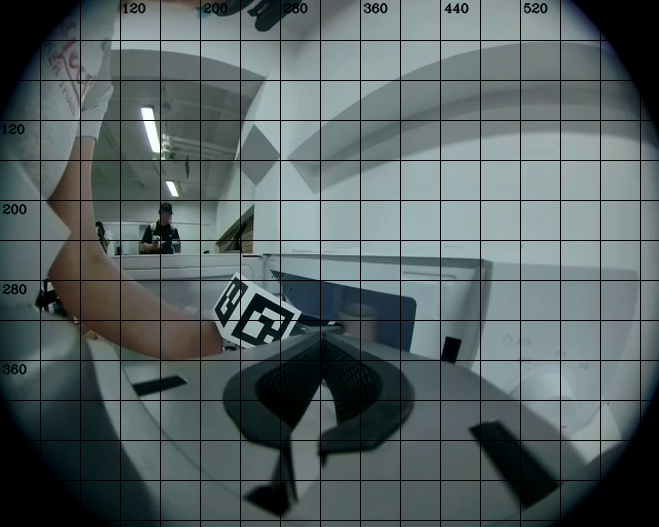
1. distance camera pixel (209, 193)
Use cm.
411.8
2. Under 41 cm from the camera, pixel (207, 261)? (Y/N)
Y
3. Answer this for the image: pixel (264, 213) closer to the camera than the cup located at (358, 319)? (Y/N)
N
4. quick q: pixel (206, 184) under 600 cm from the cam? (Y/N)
Y
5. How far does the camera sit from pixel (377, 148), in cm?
49.8
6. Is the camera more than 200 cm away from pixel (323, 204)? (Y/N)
N
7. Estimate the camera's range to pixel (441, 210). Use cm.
36.9
